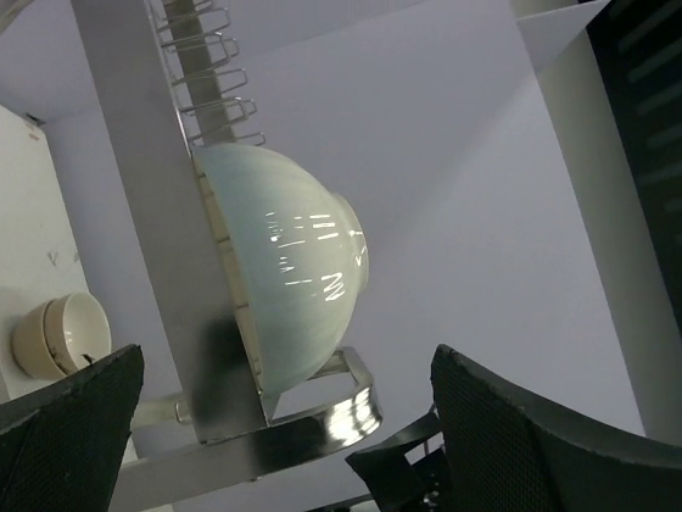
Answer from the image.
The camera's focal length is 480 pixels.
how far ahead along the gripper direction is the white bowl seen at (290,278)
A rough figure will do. 4 centimeters
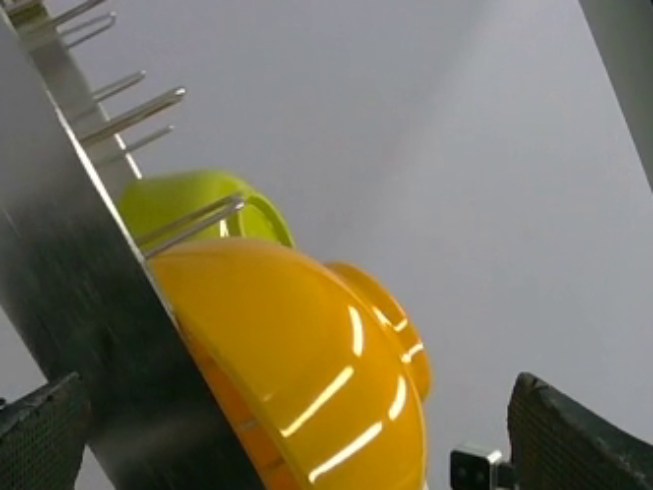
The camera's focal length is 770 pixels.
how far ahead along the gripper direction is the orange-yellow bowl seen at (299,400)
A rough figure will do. 2 centimeters
